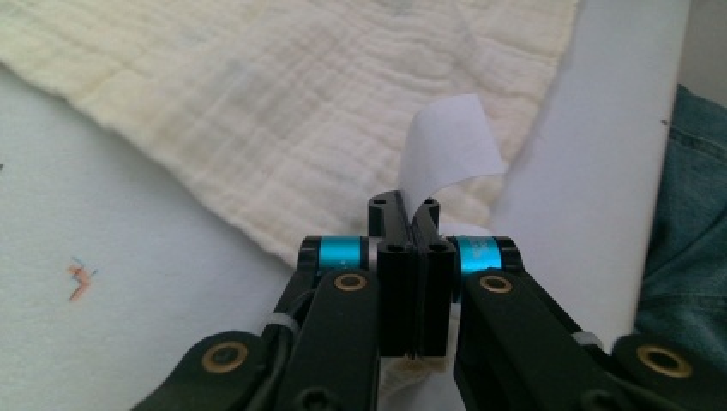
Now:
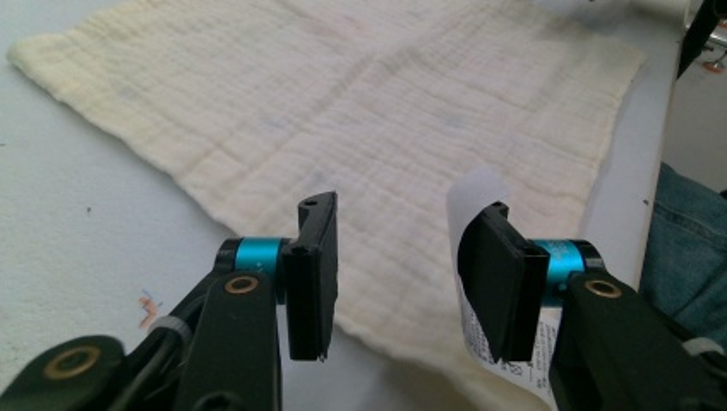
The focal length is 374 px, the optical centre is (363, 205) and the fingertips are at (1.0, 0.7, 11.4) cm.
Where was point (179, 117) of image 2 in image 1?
[77, 35]
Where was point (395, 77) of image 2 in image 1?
out of view
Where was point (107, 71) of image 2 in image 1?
out of view
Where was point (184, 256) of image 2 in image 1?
[121, 213]
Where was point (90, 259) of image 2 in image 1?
[4, 225]
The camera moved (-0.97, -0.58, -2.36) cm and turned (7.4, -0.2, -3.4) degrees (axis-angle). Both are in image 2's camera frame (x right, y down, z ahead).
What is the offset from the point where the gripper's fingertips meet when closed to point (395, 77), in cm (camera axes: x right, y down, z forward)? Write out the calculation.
In image 1: out of view, so can't triangulate
Depth by eye ≈ 22.6 cm
Right of the camera = (x - centre x) × depth / focal length = (395 - 363) × 22.6 / 374 = 1.9 cm
Down from the camera = (y - centre y) × depth / focal length = (77 - 205) × 22.6 / 374 = -7.7 cm
From the fingertips = (right, down, depth) - fingertips = (1.9, -7.7, 22.6) - (1.0, 0.7, 11.4) = (0.9, -8.4, 11.2) cm
Between the fingers? no
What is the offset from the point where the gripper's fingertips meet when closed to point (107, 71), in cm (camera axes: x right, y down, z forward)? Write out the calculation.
In image 1: out of view, so can't triangulate
Depth by eye ≈ 20.2 cm
Right of the camera ≈ -14.1 cm
Down from the camera ≈ -7.4 cm
From the fingertips = (right, down, depth) - fingertips = (-14.1, -7.4, 20.2) - (1.0, 0.7, 11.4) = (-15.1, -8.1, 8.8) cm
Between the fingers? no
